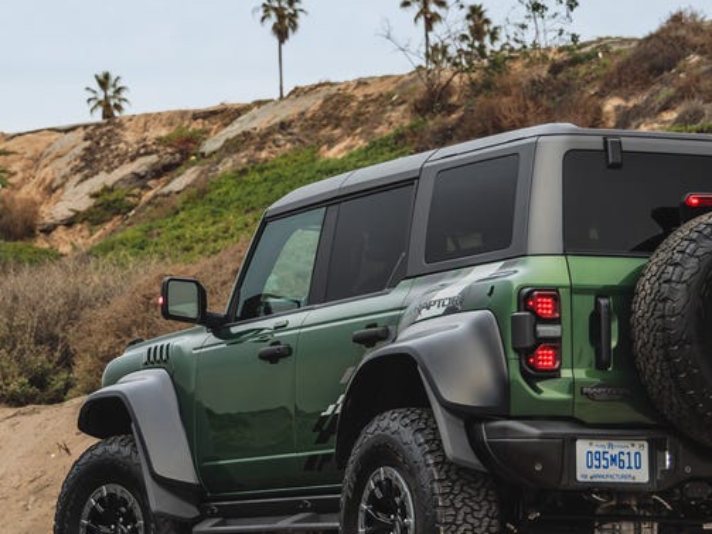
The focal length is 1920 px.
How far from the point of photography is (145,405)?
1143cm

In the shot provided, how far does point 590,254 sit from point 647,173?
592 mm

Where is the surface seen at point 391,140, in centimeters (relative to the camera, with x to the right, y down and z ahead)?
(94, -334, 5099)

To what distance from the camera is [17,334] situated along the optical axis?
2589 cm

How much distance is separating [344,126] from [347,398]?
148 ft

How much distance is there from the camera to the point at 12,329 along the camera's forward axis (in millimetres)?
26099

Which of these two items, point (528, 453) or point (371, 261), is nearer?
point (528, 453)

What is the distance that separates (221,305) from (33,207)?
31.5m

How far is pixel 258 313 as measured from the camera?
433 inches

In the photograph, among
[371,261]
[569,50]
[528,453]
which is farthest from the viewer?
[569,50]

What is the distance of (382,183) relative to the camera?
33.7ft

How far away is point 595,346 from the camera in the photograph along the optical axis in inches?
346

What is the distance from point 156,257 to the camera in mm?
39202

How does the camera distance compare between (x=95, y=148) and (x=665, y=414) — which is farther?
(x=95, y=148)

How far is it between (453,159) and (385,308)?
2.73ft

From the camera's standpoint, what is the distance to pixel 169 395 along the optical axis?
11380 millimetres

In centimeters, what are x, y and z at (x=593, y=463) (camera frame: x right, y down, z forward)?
(106, 88, 866)

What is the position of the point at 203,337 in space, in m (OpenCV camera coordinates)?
(-0.91, 0.42, 11.42)

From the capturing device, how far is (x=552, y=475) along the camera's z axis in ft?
28.3

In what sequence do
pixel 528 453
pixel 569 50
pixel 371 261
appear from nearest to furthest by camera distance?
pixel 528 453 → pixel 371 261 → pixel 569 50

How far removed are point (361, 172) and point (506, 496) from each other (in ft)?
7.43

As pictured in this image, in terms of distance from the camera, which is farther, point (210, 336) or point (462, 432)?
point (210, 336)

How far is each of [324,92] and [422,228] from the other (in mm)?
48440
